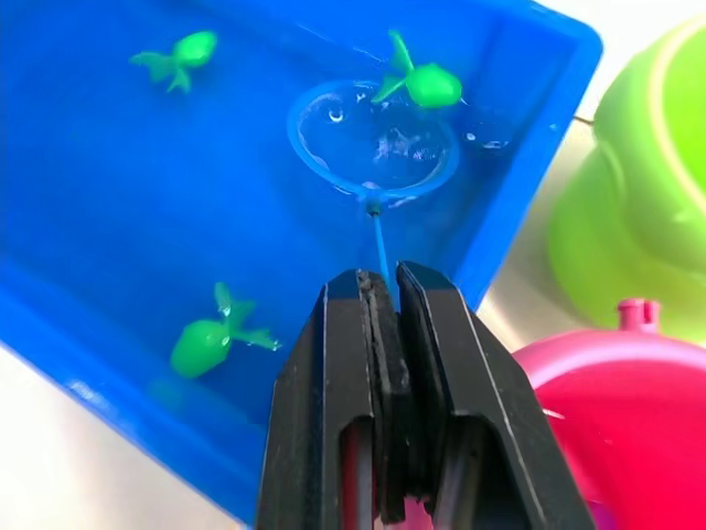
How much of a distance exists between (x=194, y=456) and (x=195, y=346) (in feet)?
0.206

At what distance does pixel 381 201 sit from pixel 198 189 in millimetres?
81

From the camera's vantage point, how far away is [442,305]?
0.231ft

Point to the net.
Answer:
(373, 136)

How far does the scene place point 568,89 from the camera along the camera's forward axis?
0.153 m

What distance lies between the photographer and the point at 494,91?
7.43 inches

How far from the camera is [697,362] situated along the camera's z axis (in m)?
0.103

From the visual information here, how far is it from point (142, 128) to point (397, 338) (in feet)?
0.611

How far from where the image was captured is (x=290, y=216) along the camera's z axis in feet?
0.602

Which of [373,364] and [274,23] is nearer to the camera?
[373,364]

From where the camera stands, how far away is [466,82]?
19.2 centimetres

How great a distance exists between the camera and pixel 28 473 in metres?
0.159

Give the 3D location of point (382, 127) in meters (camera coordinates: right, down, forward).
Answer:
(0.013, -0.061, 0.194)

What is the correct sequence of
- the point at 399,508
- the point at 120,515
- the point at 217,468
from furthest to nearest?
the point at 120,515 > the point at 217,468 > the point at 399,508

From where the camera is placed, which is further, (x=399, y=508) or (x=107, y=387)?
(x=107, y=387)

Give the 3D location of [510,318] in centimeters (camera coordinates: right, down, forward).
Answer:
(6.8, 2.4, 18.7)

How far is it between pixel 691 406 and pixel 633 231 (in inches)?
2.07

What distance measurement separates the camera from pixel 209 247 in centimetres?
17.8
